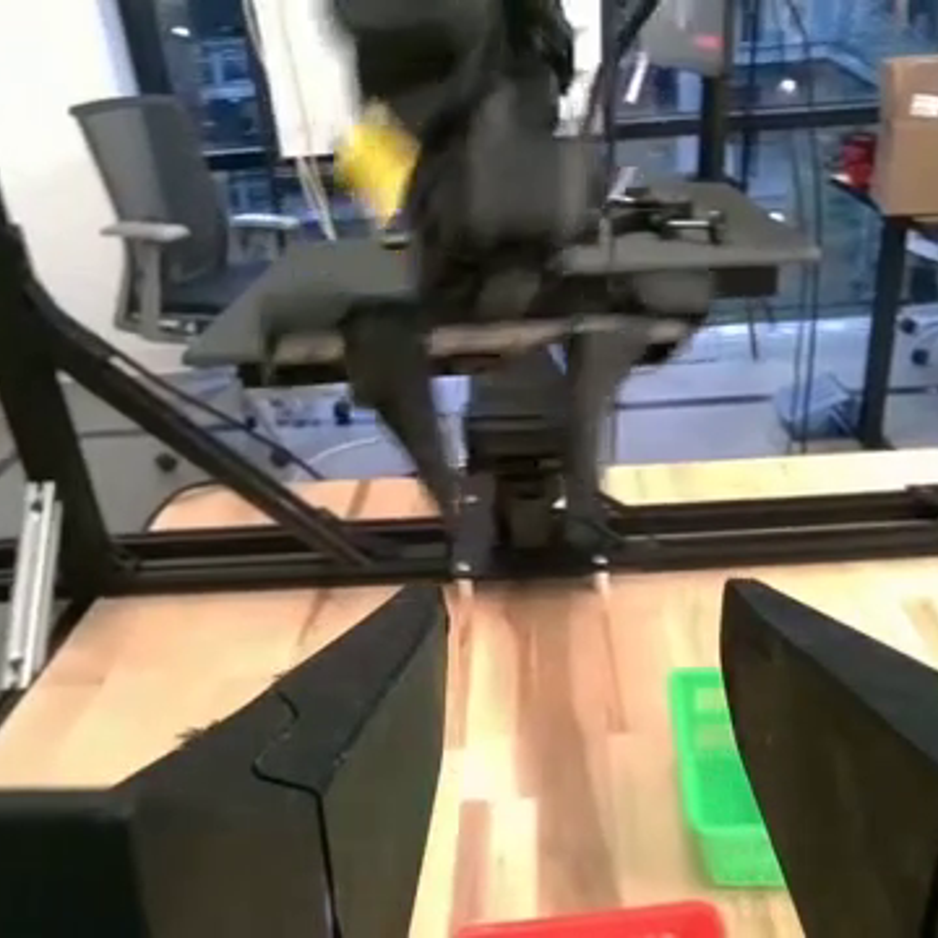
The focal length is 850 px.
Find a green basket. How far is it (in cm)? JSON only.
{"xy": [728, 798], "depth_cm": 47.0}
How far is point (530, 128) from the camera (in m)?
0.29
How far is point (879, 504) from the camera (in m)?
0.71
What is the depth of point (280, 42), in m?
2.83
